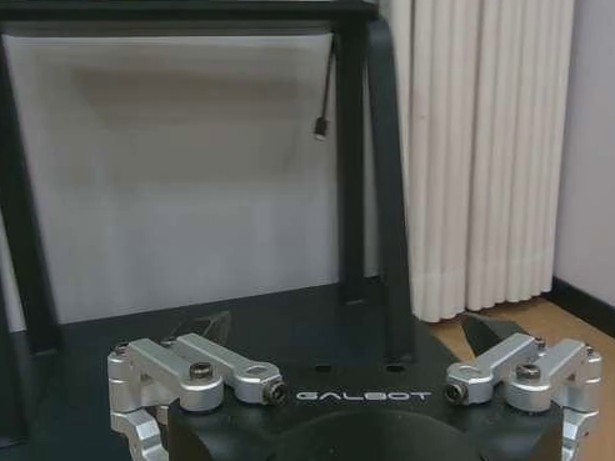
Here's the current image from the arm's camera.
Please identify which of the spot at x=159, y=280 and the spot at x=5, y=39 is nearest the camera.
spot at x=5, y=39
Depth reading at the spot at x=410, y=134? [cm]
84.2
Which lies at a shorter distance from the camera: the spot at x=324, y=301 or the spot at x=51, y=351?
spot at x=51, y=351
